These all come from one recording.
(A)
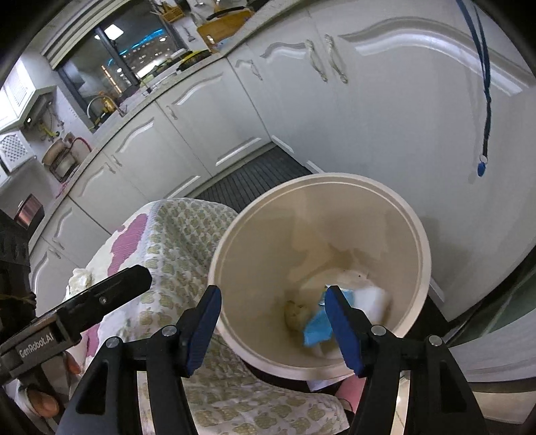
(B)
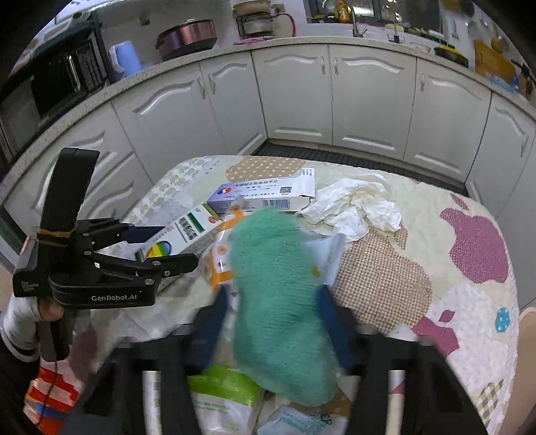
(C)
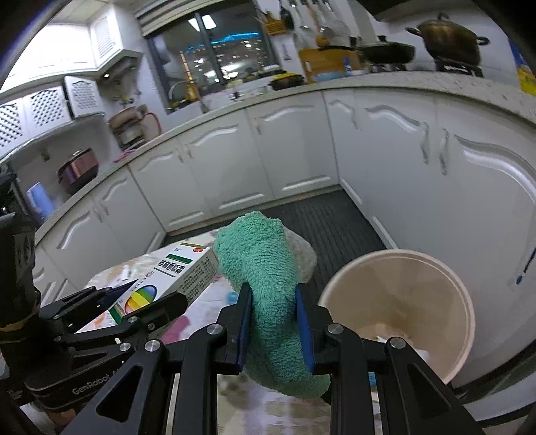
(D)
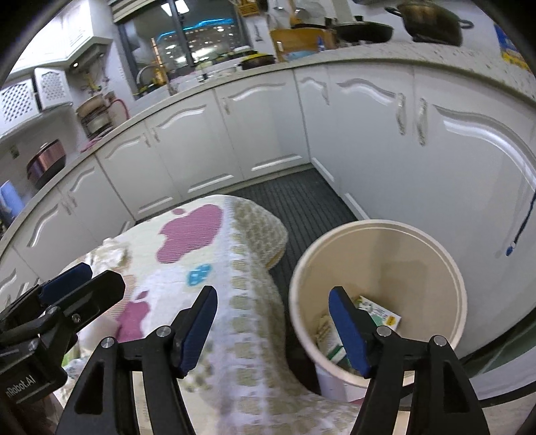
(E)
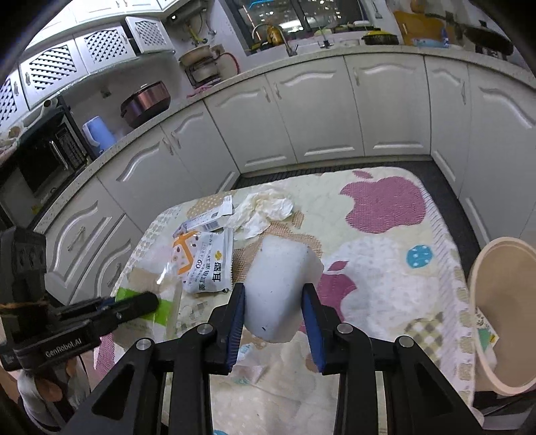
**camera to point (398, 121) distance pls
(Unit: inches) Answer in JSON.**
{"result_in": 35.5}

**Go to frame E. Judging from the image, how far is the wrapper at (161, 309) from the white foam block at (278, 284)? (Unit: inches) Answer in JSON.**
{"result_in": 4.7}

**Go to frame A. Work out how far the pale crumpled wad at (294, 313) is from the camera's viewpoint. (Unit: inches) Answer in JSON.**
{"result_in": 15.0}

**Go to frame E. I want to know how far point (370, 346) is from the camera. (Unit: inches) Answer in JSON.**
{"result_in": 2.5}

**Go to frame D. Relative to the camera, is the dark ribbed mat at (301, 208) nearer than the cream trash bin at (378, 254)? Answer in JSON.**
{"result": false}

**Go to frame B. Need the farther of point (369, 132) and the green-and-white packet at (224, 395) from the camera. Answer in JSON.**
{"result": "point (369, 132)"}

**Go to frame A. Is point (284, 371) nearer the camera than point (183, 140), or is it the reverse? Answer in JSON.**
{"result": "point (284, 371)"}

